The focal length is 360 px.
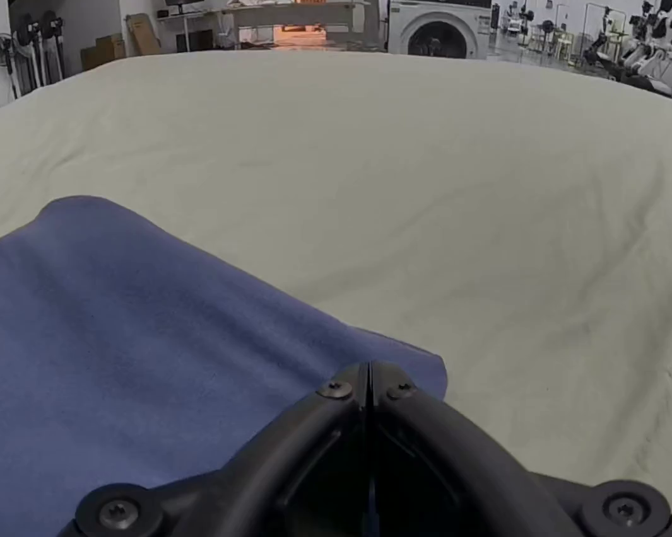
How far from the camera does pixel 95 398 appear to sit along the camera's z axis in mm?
176

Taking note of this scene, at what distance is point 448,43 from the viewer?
173.5cm

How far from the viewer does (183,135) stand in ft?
1.152

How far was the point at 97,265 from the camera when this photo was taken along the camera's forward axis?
0.233 m

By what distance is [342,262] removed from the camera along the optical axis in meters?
0.197

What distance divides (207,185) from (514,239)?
0.225 metres

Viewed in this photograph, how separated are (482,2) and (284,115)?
1883 millimetres

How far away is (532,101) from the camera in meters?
0.459

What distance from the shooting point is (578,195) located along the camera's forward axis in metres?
0.240

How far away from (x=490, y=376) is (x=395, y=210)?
0.427 ft

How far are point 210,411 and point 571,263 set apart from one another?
22.1cm

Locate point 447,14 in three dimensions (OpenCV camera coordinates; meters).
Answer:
(0.593, -1.395, 1.572)

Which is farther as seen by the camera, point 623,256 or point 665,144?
point 665,144

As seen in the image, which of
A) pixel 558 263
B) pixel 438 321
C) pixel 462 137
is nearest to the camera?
pixel 438 321

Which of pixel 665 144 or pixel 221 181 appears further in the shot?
pixel 665 144

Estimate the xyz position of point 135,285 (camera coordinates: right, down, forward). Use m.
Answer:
(-0.136, 0.016, 0.224)

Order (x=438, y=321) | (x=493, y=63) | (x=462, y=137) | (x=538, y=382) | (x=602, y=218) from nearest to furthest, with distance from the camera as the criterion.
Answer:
(x=538, y=382) < (x=438, y=321) < (x=602, y=218) < (x=462, y=137) < (x=493, y=63)

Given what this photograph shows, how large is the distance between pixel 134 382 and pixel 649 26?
587.3cm

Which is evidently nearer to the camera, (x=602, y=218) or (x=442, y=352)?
(x=442, y=352)

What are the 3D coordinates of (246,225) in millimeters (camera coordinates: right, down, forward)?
(-57, -26, 224)

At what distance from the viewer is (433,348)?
6.02 inches

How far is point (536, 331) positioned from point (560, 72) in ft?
3.129

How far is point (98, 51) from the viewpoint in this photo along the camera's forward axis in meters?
4.009
